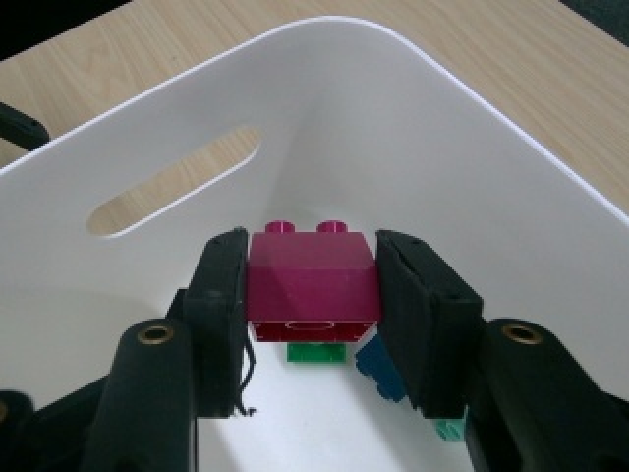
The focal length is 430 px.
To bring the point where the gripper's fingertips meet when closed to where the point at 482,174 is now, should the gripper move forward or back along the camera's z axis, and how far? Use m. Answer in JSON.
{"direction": "forward", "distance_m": 0.042}

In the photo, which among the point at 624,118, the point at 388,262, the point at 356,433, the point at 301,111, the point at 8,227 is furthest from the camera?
the point at 624,118

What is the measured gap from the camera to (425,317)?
3.04 inches

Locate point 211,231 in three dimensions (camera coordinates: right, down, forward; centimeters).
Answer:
(-5.5, -0.3, 22.5)

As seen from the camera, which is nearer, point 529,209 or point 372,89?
point 529,209

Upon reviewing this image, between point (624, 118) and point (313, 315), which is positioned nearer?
point (313, 315)

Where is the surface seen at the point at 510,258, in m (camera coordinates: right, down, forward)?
(0.073, 0.009, 0.169)

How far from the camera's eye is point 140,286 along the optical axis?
22.4 centimetres

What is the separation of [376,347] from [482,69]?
0.24m

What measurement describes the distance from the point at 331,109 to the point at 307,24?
0.04m

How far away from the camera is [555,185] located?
0.13 meters

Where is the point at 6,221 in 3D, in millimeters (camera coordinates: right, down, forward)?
(-105, -5, 136)

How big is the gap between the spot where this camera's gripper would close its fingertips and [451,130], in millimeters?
77

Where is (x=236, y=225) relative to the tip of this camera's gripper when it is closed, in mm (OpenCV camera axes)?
(-42, -13, 124)

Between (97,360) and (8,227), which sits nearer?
(8,227)

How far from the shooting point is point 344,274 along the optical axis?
10.1cm

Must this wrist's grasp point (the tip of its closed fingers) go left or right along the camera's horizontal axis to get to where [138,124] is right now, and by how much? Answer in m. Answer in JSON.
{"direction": "left", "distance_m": 0.060}

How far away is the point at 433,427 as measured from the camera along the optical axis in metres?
0.23

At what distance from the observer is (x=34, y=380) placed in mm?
150

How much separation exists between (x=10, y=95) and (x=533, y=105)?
0.41 metres

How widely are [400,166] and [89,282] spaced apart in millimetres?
152

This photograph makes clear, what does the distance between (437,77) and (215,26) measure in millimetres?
284

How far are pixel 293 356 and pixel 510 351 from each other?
183 mm

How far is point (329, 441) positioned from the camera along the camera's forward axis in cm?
22.6

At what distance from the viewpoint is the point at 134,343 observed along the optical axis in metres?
0.07

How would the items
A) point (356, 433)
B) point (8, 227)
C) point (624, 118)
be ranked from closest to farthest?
point (8, 227) < point (356, 433) < point (624, 118)

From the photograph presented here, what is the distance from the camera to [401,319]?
0.09 meters
